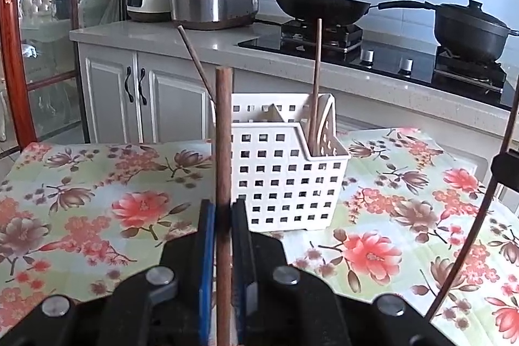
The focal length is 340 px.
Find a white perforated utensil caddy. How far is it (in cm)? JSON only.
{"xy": [290, 188], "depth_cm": 35.8}
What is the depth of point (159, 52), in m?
1.010
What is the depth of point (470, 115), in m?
0.555
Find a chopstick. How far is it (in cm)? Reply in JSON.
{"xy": [226, 104], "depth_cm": 12.8}
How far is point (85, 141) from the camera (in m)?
1.637
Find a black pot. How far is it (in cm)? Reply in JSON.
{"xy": [469, 33], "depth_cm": 66.7}
